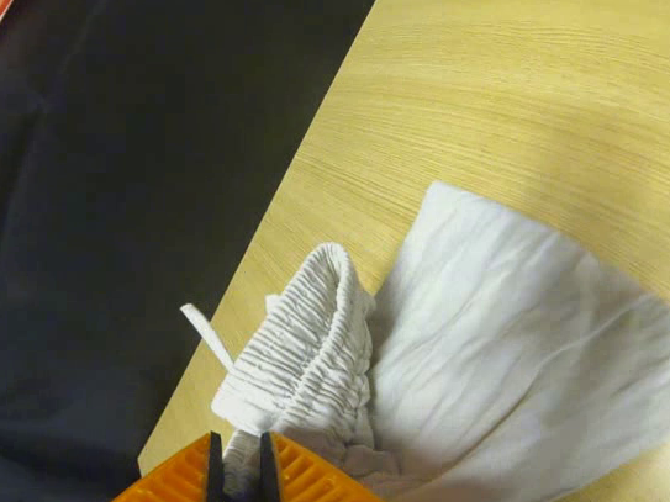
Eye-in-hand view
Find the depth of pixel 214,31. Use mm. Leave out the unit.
332
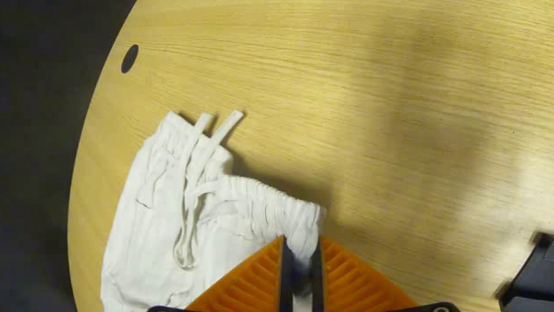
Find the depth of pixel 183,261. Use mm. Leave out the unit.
244
